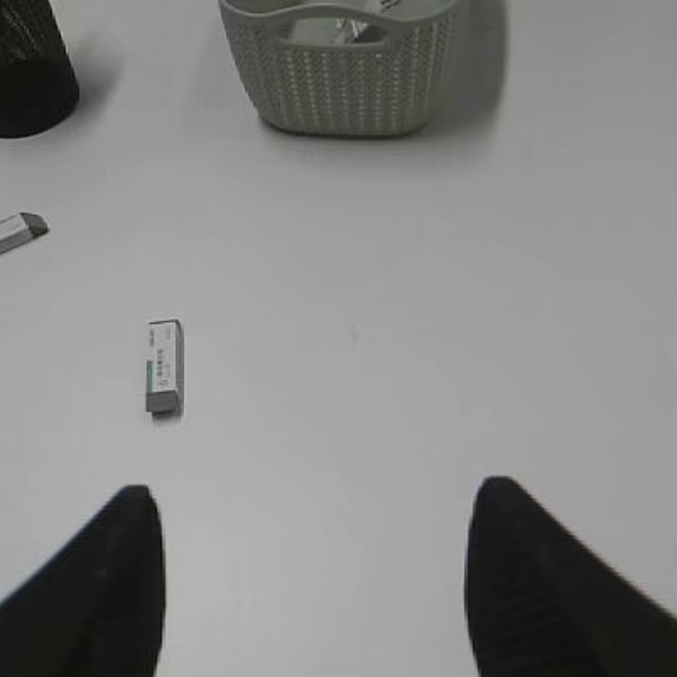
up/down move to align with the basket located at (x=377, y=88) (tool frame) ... 2.4 centimetres up
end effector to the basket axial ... 40.8 centimetres
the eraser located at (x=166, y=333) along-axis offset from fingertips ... 30.3 centimetres
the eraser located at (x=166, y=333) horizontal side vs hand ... Left
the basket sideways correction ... 4.2 centimetres to the right
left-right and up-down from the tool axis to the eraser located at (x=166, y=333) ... 7.3 centimetres to the left, 8.6 centimetres down
